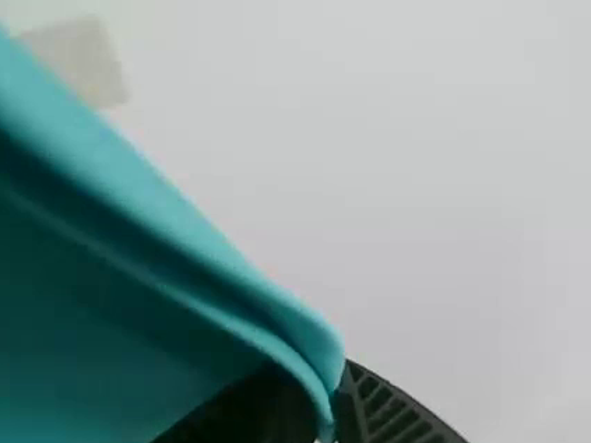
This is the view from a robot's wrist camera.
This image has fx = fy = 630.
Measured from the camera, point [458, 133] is 12 inches away.
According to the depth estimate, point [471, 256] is 12 inches from the camera.
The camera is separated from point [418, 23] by 11 inches.
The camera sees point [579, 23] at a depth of 12 inches.
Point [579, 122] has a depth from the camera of 12 inches.
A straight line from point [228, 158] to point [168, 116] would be 1 inch long.
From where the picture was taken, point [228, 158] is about 11 inches away.
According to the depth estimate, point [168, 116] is 11 inches from the camera.
